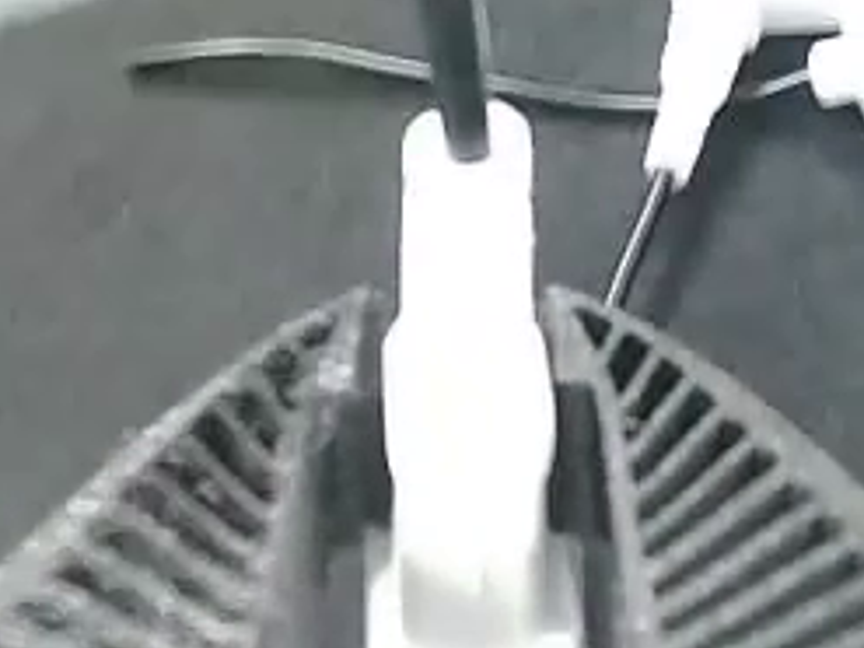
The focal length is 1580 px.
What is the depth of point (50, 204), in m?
0.292
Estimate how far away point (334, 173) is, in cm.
28.7
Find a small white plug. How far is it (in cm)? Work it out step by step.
Pixel: (470, 600)
Edges: (386, 444), (554, 444)
Size in the image = 554 - 386 = 168 px
True size ≈ 1.3 cm
Depth = focal length · true size / size in the image = 1580 · 1.3 / 168 = 12.2 cm
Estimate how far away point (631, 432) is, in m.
0.116
